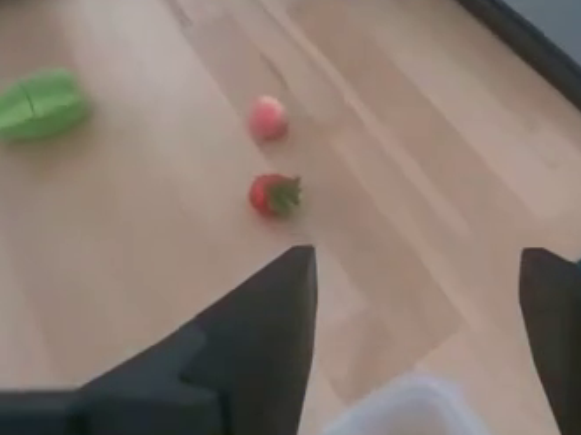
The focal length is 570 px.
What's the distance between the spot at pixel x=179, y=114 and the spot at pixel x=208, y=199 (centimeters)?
Estimated: 9.1 centimetres.
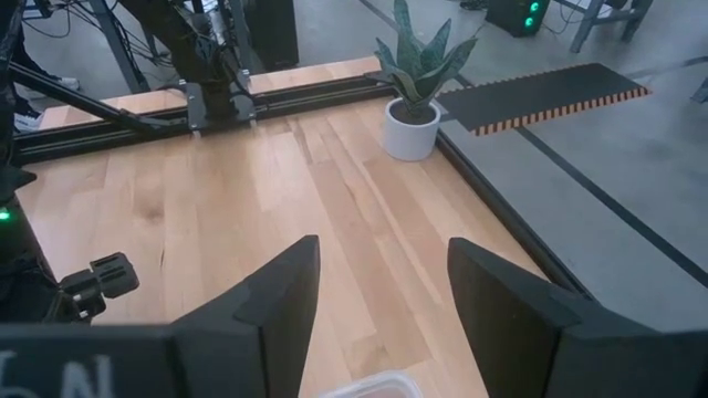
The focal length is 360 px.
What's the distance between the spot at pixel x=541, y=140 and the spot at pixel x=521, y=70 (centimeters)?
Estimated: 93.9 centimetres.
